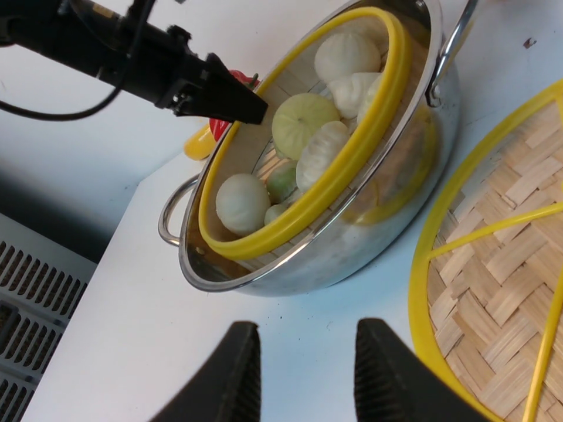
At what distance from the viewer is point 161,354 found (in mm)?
549

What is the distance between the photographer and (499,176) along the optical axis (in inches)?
11.61

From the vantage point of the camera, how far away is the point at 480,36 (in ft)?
1.43

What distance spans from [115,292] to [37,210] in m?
0.51

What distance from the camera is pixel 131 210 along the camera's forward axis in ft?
3.18

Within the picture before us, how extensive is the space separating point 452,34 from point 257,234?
0.574 feet

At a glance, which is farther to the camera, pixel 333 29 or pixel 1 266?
pixel 1 266

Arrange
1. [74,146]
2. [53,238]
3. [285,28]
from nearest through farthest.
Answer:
[285,28] → [74,146] → [53,238]

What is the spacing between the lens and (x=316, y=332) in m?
0.38

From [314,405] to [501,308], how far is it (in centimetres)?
14.3

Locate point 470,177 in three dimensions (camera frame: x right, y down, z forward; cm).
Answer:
(11.4, -2.0, 32.0)

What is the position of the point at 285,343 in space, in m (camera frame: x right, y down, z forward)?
(0.003, 0.098, 0.392)

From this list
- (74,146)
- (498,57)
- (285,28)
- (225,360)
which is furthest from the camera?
(74,146)

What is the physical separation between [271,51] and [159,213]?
30.0 cm

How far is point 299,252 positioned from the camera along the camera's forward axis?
316mm

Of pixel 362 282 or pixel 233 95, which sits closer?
pixel 362 282

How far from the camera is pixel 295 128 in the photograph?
1.343 ft

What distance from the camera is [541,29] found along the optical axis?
1.249ft

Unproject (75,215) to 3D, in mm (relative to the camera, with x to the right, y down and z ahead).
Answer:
(-452, 10, 1178)

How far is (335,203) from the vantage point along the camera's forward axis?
1.078 ft

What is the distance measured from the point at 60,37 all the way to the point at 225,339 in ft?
1.20

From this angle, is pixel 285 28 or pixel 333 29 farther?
pixel 285 28

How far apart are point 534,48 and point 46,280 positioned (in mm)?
1053
